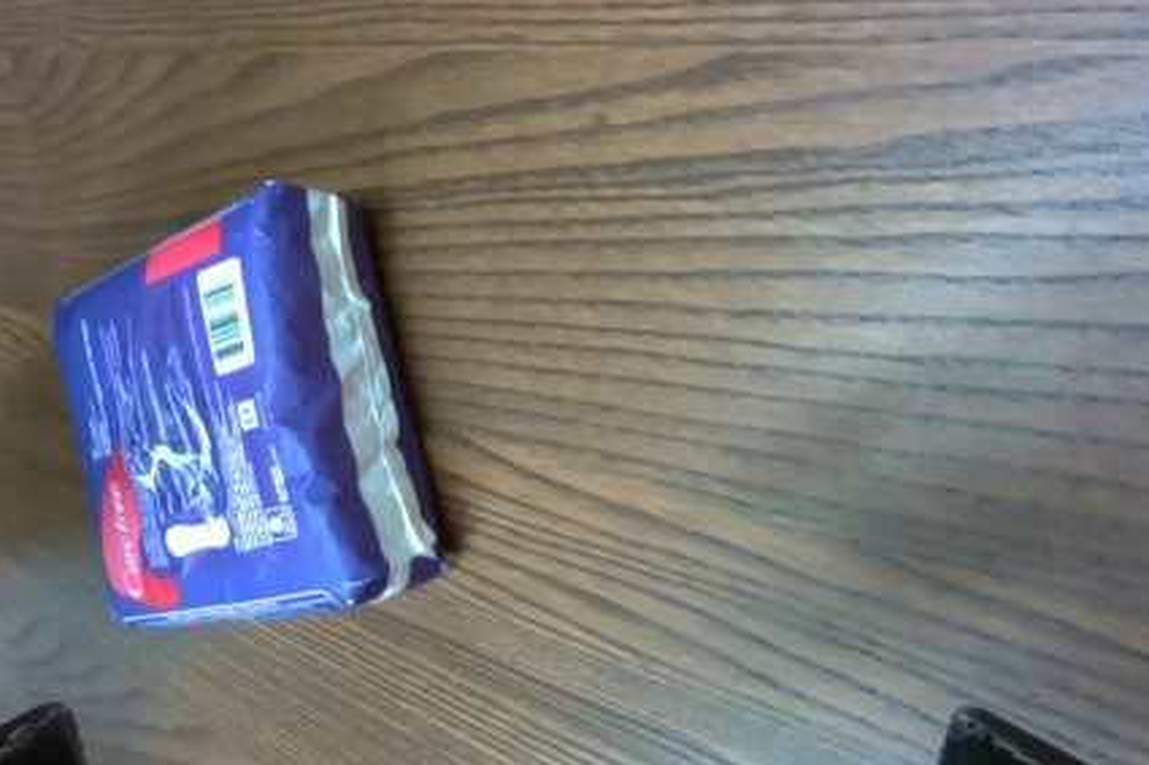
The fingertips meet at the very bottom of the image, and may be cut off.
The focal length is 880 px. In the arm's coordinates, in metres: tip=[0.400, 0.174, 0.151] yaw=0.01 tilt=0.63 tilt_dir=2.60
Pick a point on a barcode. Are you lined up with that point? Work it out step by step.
Barcode: at (223, 277)
Spot straight below the gripper: (829, 511)
Gap right in the image ≈ -0.165 m
Gap up in the image ≈ 0.063 m
Image right, in the arm's axes = (cos(yaw), sin(yaw)) = (cos(0.01), sin(0.01)) = (1.000, 0.010)
Image up, in the arm's axes = (-sin(yaw), cos(yaw)) = (-0.010, 1.000)
Move = gap right * image right + gap up * image up = -0.165 * (1.000, 0.010) + 0.063 * (-0.010, 1.000) = (-0.166, 0.061) m
Target = tip + move = (0.400, 0.174) + (-0.166, 0.061) = (0.234, 0.235) m
Length of the move = sqrt((-0.166)^2 + 0.061^2) = 0.177 m
Lined up (within 0.02 m)? 0.177 >= 0.02, so no
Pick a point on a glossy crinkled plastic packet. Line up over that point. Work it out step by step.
Glossy crinkled plastic packet: at (239, 406)
Spot straight below the gripper: (829, 511)
Gap right in the image ≈ -0.159 m
Gap up in the image ≈ 0.024 m
Image right, in the arm's axes = (cos(yaw), sin(yaw)) = (cos(0.01), sin(0.01)) = (1.000, 0.010)
Image up, in the arm's axes = (-sin(yaw), cos(yaw)) = (-0.010, 1.000)
Move = gap right * image right + gap up * image up = -0.159 * (1.000, 0.010) + 0.024 * (-0.010, 1.000) = (-0.159, 0.022) m
Target = tip + move = (0.400, 0.174) + (-0.159, 0.022) = (0.241, 0.196) m
Length of the move = sqrt((-0.159)^2 + 0.022^2) = 0.161 m
Lined up to begin with (within 0.02 m)? 0.161 >= 0.02, so no
